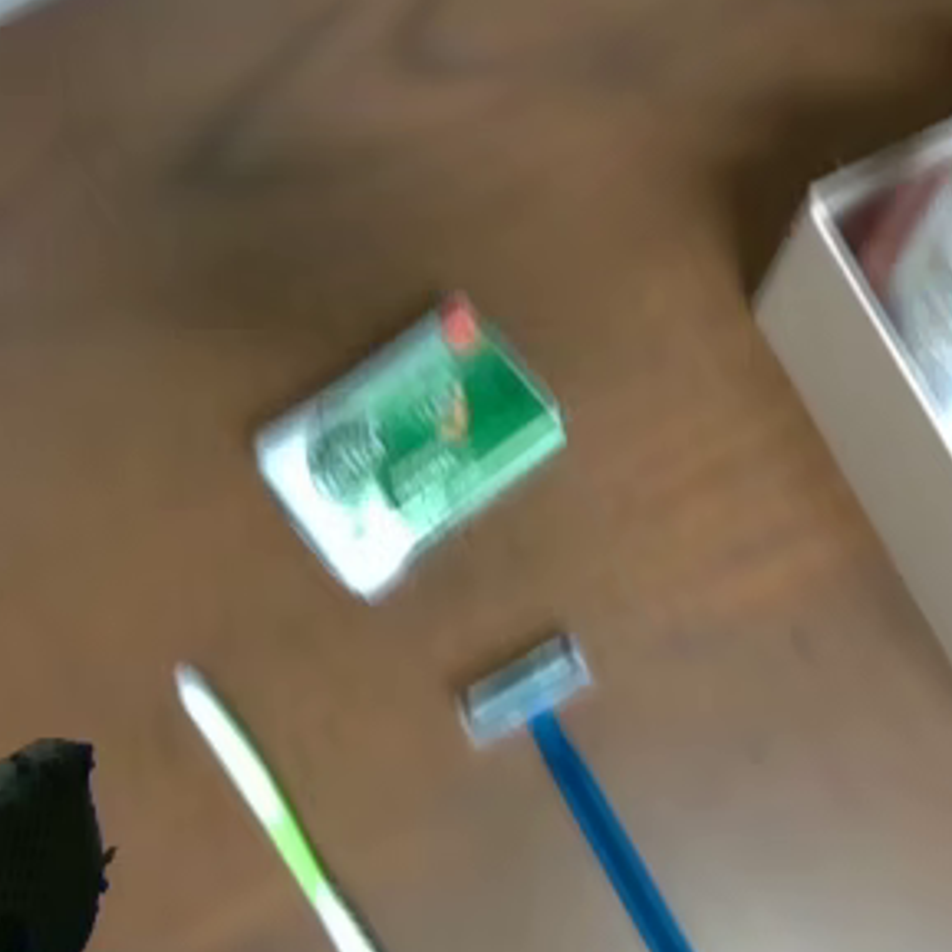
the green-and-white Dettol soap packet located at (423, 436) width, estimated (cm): 6
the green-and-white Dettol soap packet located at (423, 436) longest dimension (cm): 9
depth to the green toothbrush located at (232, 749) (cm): 34
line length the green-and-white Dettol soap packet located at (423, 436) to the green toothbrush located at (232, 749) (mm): 118
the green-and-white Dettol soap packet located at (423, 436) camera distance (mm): 348
